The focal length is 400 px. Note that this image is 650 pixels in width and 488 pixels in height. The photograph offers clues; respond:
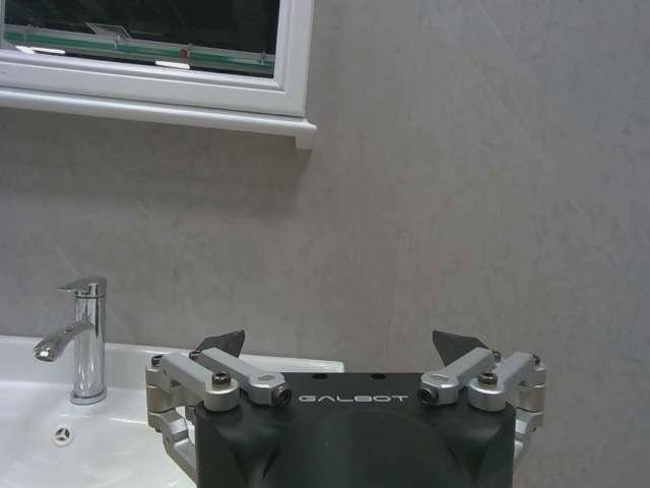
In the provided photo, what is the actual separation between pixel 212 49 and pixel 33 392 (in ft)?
1.961

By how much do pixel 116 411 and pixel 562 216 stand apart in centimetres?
80.5

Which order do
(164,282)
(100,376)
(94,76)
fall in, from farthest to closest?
(164,282) > (100,376) > (94,76)

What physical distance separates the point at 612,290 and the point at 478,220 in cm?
28.3

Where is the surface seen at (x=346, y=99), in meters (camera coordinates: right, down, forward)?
(0.047, -0.253, 0.675)

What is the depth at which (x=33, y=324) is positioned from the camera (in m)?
0.666

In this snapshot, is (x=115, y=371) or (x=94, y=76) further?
(x=115, y=371)

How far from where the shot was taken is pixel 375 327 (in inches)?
27.59

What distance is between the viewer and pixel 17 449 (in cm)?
54.3

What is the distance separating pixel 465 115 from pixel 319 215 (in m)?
0.309

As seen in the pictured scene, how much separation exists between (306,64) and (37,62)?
1.215 ft

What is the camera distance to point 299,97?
22.09 inches

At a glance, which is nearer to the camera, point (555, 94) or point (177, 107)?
point (177, 107)

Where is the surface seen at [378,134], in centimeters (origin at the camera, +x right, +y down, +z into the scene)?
(10.1, -19.3, 68.0)

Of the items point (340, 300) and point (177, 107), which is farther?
point (340, 300)

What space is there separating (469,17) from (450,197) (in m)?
0.312

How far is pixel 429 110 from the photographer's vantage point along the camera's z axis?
2.239ft

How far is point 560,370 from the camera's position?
715 millimetres

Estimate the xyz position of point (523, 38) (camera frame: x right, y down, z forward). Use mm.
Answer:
(356, -364, 682)

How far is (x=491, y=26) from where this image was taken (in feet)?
2.227

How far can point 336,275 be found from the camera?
0.690 meters

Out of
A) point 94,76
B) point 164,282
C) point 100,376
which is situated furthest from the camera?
point 164,282

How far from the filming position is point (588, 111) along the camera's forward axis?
2.275ft
